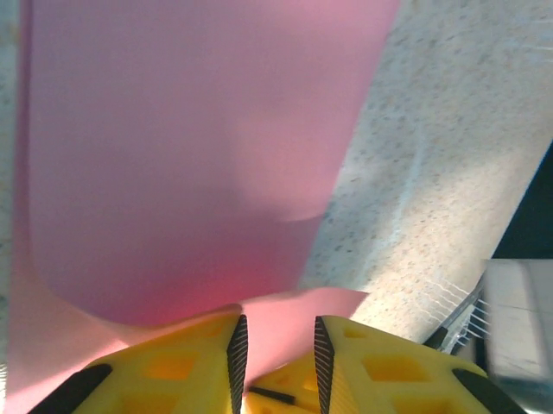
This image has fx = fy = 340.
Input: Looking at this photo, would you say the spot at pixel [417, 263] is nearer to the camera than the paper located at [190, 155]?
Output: no
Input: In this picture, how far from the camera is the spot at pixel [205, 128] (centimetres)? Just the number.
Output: 8.1
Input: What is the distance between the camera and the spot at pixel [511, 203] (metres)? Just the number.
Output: 0.464
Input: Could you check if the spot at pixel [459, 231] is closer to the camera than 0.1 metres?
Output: no
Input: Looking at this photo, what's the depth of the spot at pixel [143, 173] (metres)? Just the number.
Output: 0.075
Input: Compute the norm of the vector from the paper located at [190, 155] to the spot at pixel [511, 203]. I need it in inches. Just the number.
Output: 20.4
